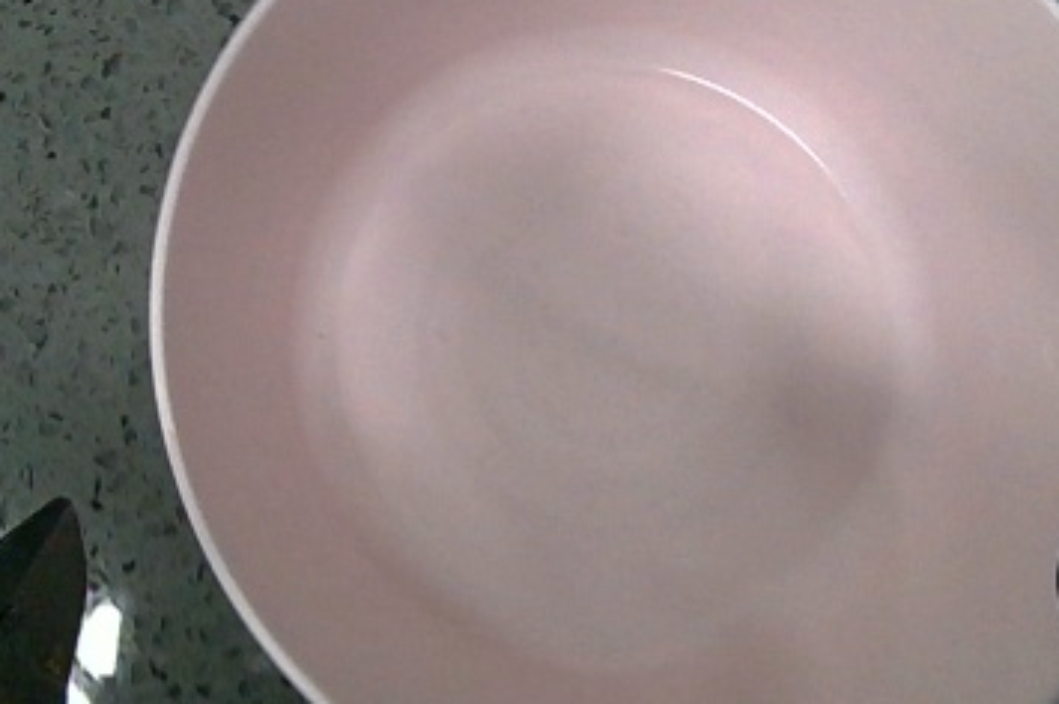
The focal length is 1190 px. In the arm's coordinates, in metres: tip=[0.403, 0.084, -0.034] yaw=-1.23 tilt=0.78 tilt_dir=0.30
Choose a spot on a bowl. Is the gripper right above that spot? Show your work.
Bowl: at (672, 302)
Going straight down, the gripper lands at: (483, 548)
Error right in the picture ≈ 0.029 m
Error up in the picture ≈ 0.036 m
Picture right, in the arm's axes = (cos(yaw), sin(yaw)) = (cos(-1.23), sin(-1.23)) = (0.334, -0.942)
Picture up, in the arm's axes = (-sin(yaw), cos(yaw)) = (0.942, 0.334)
Move = error right × picture right + error up × picture up = 0.029 × (0.334, -0.942) + 0.036 × (0.942, 0.334) = (0.044, -0.015) m
Target = tip + move = (0.403, 0.084) + (0.044, -0.015) = (0.447, 0.069) m
Distance to move = √(0.044² + (-0.015)²) = 0.046 m
Lined up (within 0.02 m)? 0.046 ≥ 0.02, so no
